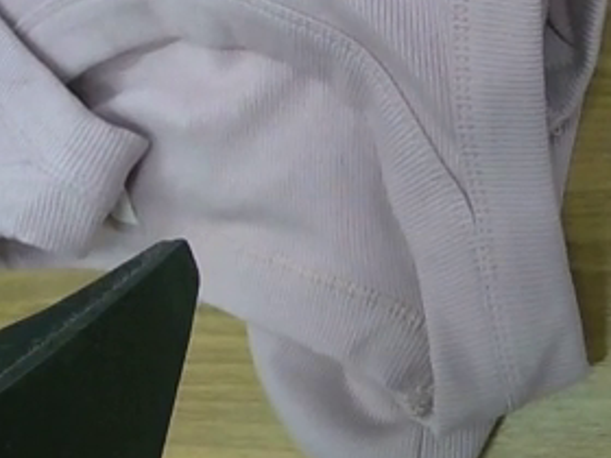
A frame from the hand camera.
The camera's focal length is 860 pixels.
### closer to camera: the spot at pixel column 605, row 304 or the spot at pixel column 145, row 55? Answer in a sentence.
Comparing how far the spot at pixel column 605, row 304 and the spot at pixel column 145, row 55 are from the camera, the nearer is the spot at pixel column 605, row 304.

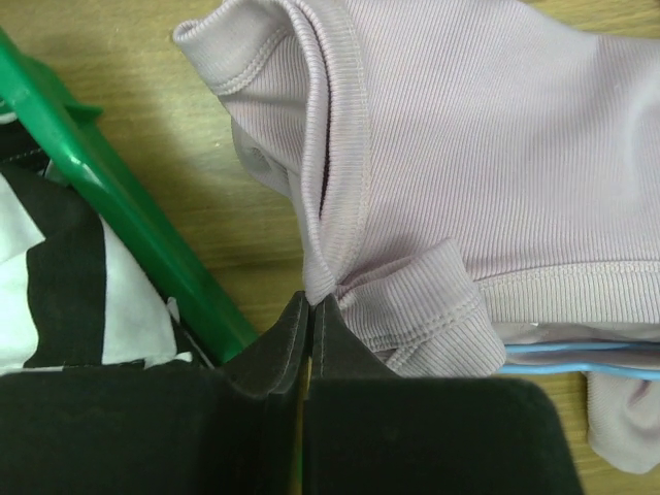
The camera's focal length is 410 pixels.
### closer to camera: the spot at pixel column 327, row 308 or the spot at pixel column 583, row 375? Answer in a sentence.
Comparing how far the spot at pixel column 327, row 308 and the spot at pixel column 583, row 375 are from the camera, the nearer is the spot at pixel column 327, row 308.

